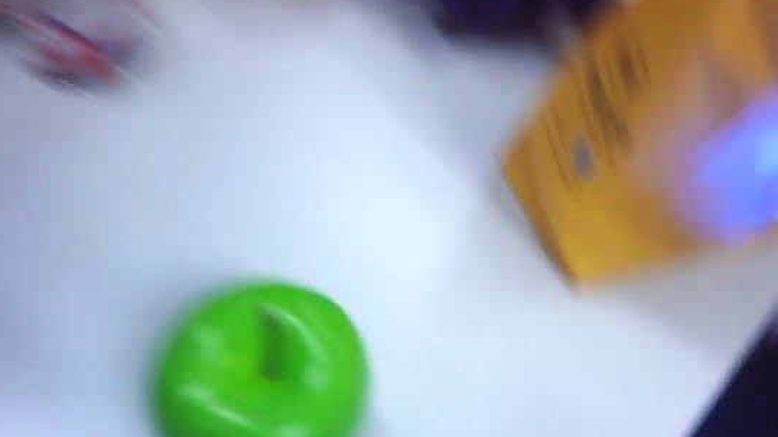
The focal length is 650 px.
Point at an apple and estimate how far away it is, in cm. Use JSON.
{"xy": [263, 391], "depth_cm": 21.2}
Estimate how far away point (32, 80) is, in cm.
35.4
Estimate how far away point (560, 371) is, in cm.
31.4
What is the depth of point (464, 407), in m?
0.296
